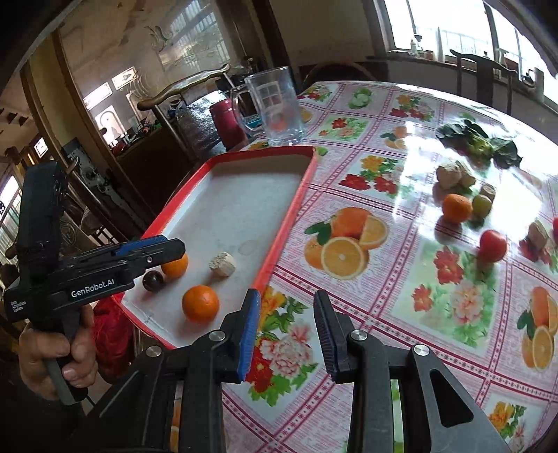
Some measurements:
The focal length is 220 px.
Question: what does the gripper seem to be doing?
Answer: probably picking up produce and putting it in a bin

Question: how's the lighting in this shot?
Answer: daylight from the windows, a bit dim indoors

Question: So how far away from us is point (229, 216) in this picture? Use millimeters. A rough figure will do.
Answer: 281

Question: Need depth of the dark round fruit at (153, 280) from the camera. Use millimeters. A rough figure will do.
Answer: 216

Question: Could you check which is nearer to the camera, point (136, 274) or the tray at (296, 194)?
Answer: point (136, 274)

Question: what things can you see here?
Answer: a red and white bin with round produce in it, more produce and dark leafy stuff on a patterned tablecloth, a clear pitcher, black gripper fingers, a hand holding a black device, and some chairs.

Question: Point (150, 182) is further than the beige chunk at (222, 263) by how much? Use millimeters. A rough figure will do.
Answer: 832

